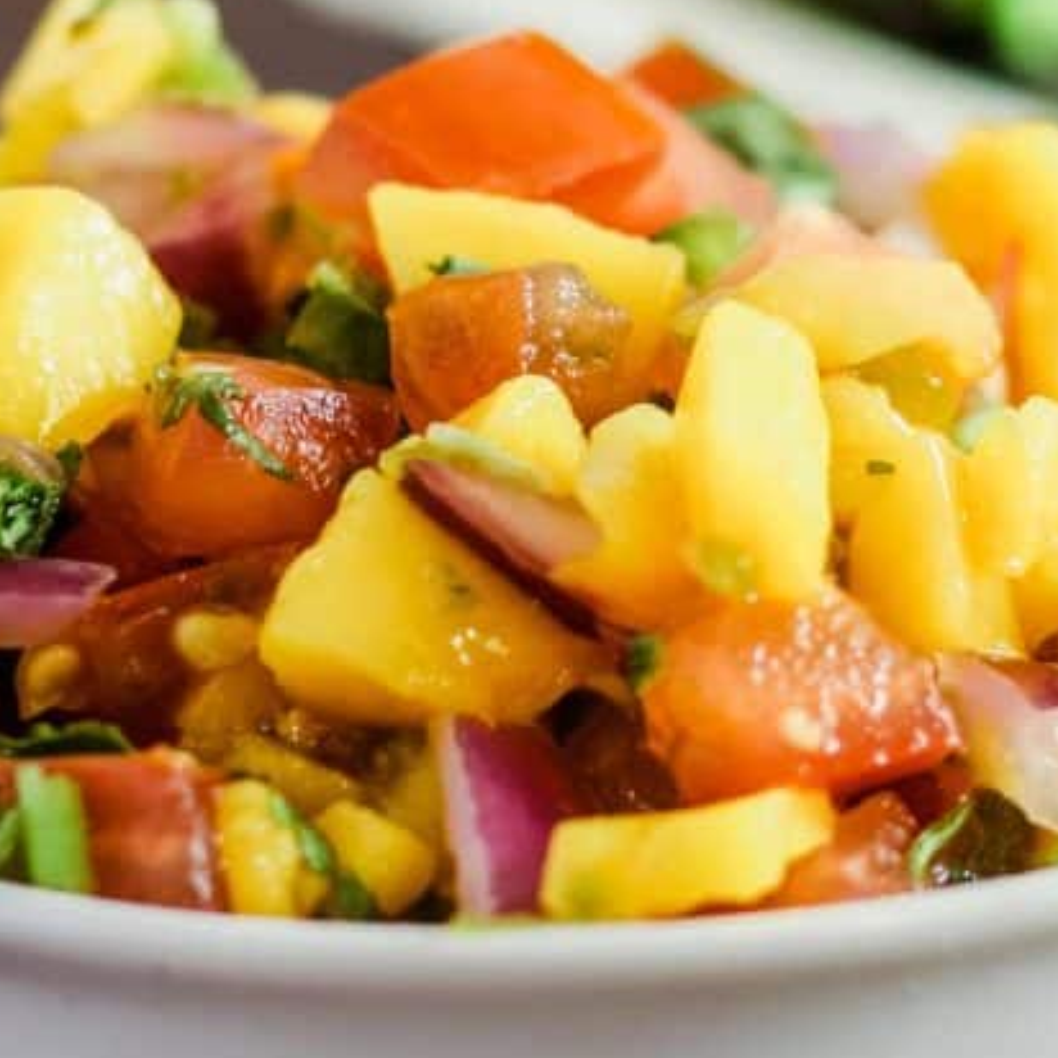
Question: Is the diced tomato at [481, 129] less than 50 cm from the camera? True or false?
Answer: true

